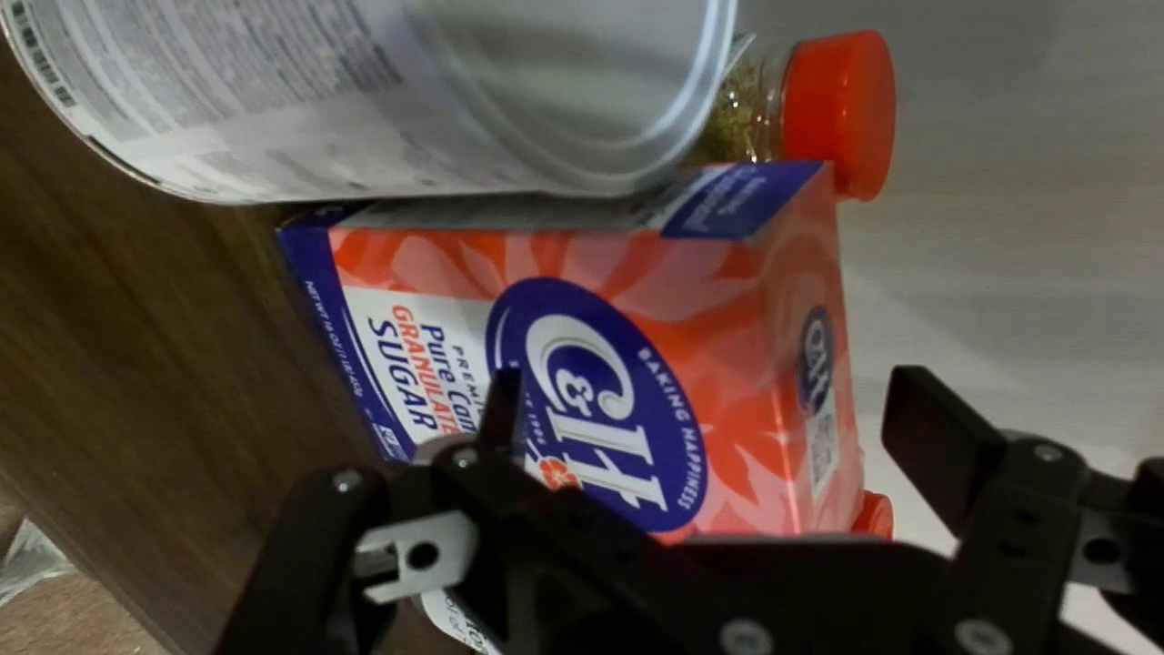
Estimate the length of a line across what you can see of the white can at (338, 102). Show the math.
True size ≈ 16.3 cm
Edge pixels: (45, 102), (713, 102)
Size in pixels = 713 - 45 = 668 px
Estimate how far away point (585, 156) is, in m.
0.114
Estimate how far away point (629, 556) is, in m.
0.085
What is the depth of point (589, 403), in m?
0.161
